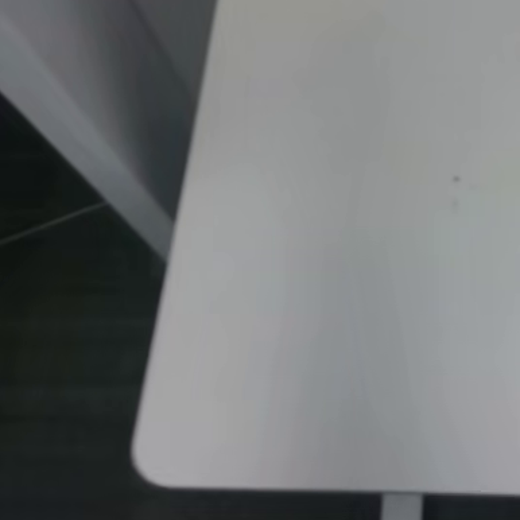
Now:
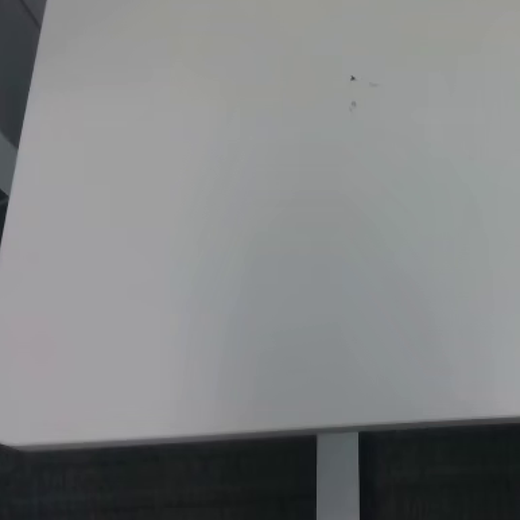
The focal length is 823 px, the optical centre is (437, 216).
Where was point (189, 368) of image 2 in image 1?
[313, 432]
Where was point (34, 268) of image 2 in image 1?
[190, 334]
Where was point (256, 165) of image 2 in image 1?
[373, 254]
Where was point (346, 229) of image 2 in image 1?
[447, 318]
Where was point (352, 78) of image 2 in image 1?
[457, 179]
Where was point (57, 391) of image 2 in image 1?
[208, 442]
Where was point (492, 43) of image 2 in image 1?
out of view
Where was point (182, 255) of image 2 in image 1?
[310, 331]
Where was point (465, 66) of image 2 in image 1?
out of view
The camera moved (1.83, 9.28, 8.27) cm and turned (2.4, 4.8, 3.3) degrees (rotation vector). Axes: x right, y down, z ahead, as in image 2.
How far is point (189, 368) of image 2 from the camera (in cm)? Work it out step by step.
Match in image 1: (313, 432)
Lens distortion: small
With the camera's turn undone = (313, 432) rotated by (-2.4, -4.8, -3.3) degrees = (254, 482)
Disparity in y = 482 - 368 = 114 px
Pixels from centre = 482 - 216 = 266 px
Depth = (focal length * move down - pixels from centre * move ahead) / disparity = (823 * 9.28 - 266 * 8.27) / 114 = (7637.44 - 2199.82) / 114 = 5437.62 / 114 = 47.7 cm
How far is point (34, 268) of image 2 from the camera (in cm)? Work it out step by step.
Match in image 1: (190, 334)
Lens distortion: small
With the camera's turn undone = (190, 334) rotated by (-2.4, -4.8, -3.3) degrees = (119, 390)
Disparity in y = 390 - 268 = 122 px
Pixels from centre = 390 - 216 = 174 px
Depth = (focal length * move down - pixels from centre * move ahead) / disparity = (823 * 9.28 - 174 * 8.27) / 122 = (7637.44 - 1438.98) / 122 = 6198.46 / 122 = 50.8 cm
